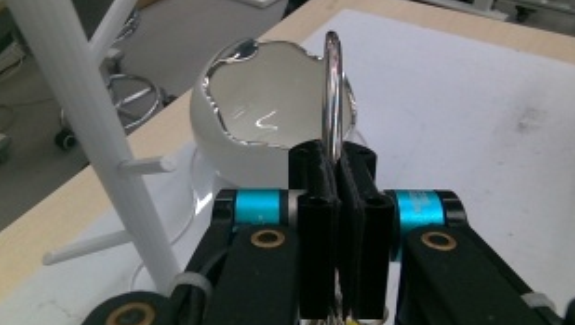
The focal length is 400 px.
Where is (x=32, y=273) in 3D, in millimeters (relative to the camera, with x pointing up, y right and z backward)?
(-91, -208, -328)

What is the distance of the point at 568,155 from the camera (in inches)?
15.26

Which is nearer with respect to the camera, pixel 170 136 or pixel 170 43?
pixel 170 136

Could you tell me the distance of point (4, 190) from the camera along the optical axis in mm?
1226

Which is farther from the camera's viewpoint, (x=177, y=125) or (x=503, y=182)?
(x=177, y=125)

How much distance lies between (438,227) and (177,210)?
0.287 metres

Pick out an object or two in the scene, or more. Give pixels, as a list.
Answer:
- metal ring [335,91]

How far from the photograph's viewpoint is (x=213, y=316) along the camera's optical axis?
0.054m

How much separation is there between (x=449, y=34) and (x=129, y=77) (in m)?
1.238

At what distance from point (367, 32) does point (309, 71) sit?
253 millimetres

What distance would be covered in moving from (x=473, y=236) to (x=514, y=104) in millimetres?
433

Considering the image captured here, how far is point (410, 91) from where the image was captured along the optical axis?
465 millimetres

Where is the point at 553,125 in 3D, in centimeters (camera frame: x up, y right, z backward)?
(3.9, 27.8, -41.8)

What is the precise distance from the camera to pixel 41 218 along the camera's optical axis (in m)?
0.367

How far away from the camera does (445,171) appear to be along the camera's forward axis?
37.5cm

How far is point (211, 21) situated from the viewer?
199.2 centimetres

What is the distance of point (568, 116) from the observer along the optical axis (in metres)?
0.429
